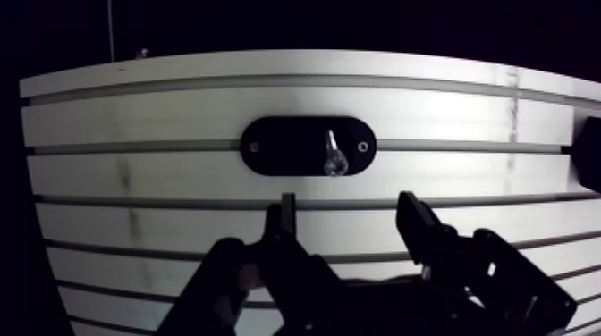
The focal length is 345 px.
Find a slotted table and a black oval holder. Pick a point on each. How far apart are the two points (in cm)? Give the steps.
Slotted table: at (179, 179), depth ≈ 27.6 cm
Black oval holder: at (308, 145), depth ≈ 25.3 cm
Gap in the image plane ≈ 10.8 cm
Depth gap = 27.6 − 25.3 = 2.3 cm
Total distance = √(gap in the image plane² + depth gap²) = √(10.8² + 2.3²) = 11.0 cm
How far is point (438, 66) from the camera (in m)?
0.249
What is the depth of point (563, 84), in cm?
24.6
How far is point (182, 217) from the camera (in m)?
0.284
